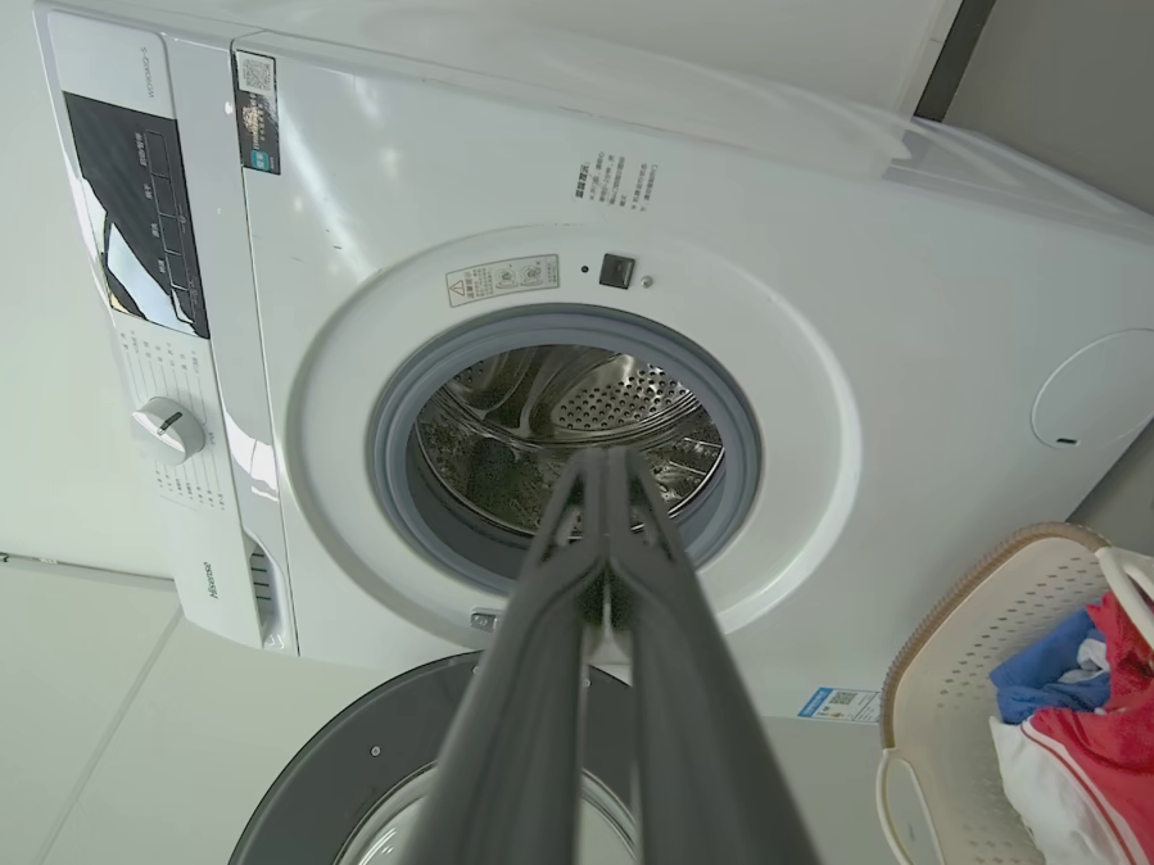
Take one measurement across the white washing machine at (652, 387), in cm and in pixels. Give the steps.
Actual size ≈ 80.0 cm
Edge pixels: (97, 275), (1098, 478)
Size in the image = √((1098 − 97)² + (478 − 275)²) = 1021 px
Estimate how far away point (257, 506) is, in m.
0.56
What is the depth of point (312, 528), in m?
0.57
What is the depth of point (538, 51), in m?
0.55
